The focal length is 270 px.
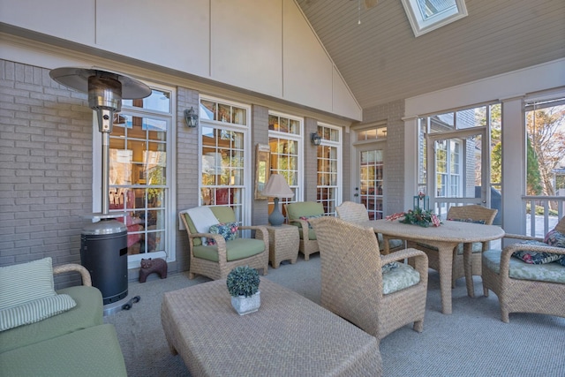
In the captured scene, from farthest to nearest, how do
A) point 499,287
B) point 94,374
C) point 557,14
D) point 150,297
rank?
1. point 557,14
2. point 150,297
3. point 499,287
4. point 94,374

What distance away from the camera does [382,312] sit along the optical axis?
6.08ft

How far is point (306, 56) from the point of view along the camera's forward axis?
17.2 ft

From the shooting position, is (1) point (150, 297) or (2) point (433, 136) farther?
(2) point (433, 136)

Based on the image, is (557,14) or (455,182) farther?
(455,182)

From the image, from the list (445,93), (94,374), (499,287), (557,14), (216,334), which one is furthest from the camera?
(445,93)

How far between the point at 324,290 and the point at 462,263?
1.92 metres

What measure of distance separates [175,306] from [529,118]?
5.44 meters

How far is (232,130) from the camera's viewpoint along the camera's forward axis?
4570mm

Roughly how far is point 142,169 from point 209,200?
111 cm

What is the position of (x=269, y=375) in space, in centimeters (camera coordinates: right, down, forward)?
(-5, 76, 109)

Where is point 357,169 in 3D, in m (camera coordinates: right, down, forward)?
(1.83, -0.47, 6.45)

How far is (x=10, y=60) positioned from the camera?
2.74 meters

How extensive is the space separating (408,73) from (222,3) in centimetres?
347

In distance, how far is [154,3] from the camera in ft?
11.1

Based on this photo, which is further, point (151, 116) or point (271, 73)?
point (271, 73)

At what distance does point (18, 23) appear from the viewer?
256 centimetres

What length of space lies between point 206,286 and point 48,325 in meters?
0.91

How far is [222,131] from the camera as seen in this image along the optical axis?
4.45 m

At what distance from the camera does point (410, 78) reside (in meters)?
5.07

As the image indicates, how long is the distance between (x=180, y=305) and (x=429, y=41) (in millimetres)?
5209

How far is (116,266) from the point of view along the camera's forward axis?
2650 mm

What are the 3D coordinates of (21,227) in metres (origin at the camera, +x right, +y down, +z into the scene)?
(-2.72, 0.41, 2.78)
